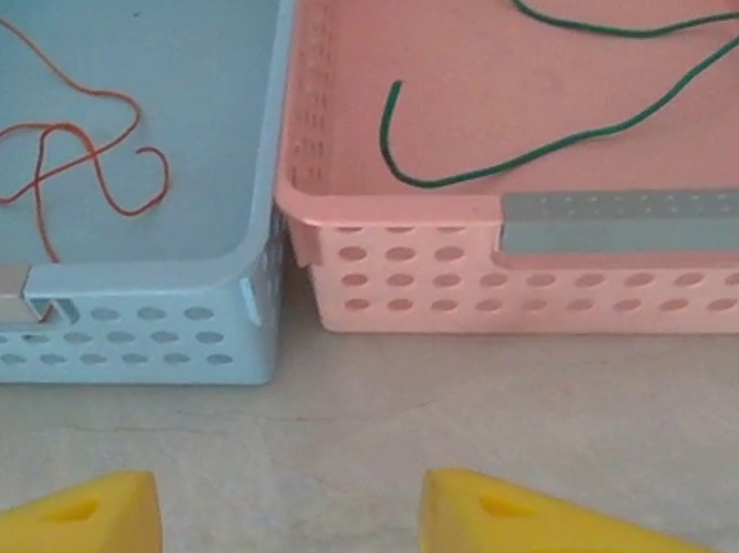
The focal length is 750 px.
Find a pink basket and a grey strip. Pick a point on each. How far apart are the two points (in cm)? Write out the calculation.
Pink basket: pixel (734, 214), depth ≈ 18.7 cm
Grey strip: pixel (578, 220), depth ≈ 19.2 cm
Offset across the image ≈ 3.7 cm
Depth offset = 19.2 - 18.7 = 0.5 cm
Distance = sqrt(offset across the image^2 + depth offset^2) = sqrt(3.7^2 + 0.5^2) = 3.7 cm
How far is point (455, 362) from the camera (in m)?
0.262
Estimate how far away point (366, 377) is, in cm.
26.3
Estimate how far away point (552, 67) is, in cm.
34.7
